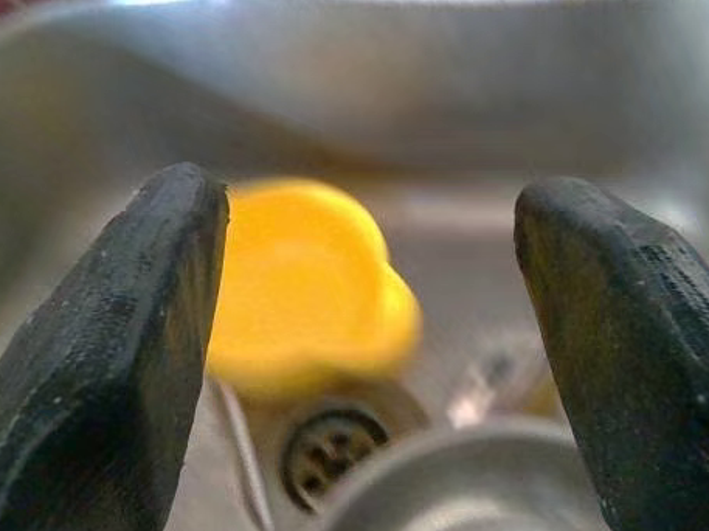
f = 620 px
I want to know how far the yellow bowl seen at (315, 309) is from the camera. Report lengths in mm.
266 mm.
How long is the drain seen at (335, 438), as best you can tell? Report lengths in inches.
1.8 in.
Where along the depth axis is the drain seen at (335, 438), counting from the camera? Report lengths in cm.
27.8 cm.
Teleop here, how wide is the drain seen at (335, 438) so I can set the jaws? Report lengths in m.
0.028 m.
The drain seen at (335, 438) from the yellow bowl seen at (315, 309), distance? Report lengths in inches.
2.5 in.
